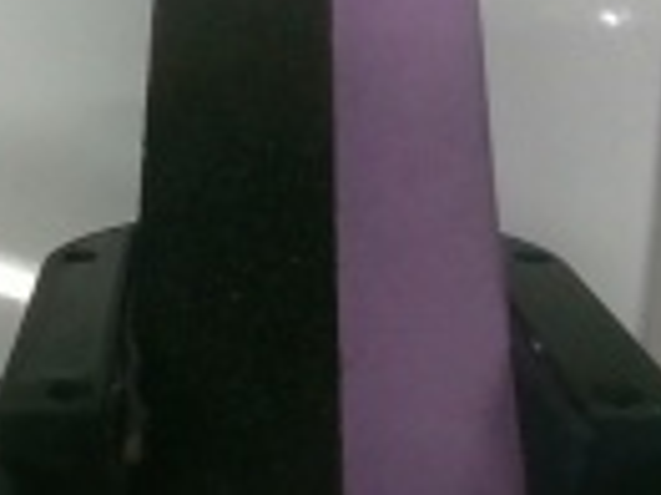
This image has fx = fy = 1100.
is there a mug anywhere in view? no, no mug here
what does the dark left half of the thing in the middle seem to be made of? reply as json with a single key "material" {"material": "felt or similar soft fabric"}
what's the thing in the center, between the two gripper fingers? looks like a two-tone board eraser
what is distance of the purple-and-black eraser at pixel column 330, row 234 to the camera ~8.9 cm.
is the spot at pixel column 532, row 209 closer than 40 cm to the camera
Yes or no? Yes.
